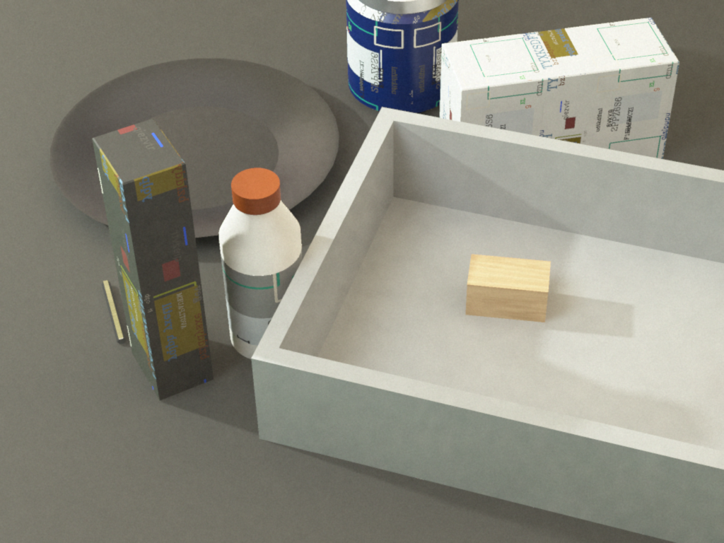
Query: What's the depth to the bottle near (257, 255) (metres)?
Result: The camera is 0.873 metres from the bottle near (257, 255).
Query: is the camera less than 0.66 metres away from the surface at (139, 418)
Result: No
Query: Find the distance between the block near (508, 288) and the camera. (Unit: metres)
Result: 0.940 metres from the camera.
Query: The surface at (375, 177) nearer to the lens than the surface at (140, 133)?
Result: No
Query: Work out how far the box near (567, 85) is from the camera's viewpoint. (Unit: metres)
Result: Depth: 1.018 metres.
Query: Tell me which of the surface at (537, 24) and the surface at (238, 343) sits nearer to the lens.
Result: The surface at (238, 343), I think.
